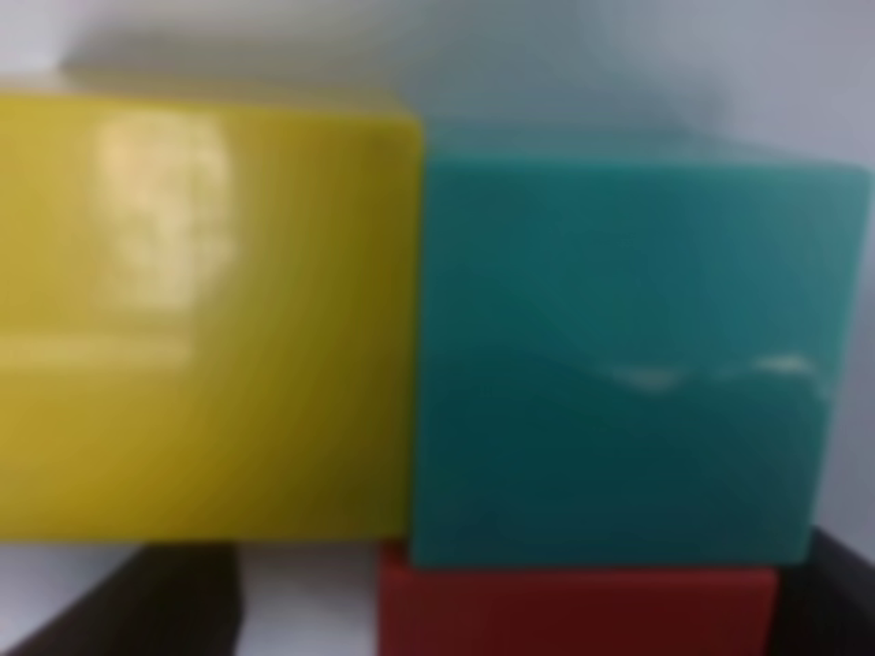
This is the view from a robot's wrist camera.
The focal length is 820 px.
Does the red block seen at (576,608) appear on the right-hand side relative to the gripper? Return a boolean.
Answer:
true
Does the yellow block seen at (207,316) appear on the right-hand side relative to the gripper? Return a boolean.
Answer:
false
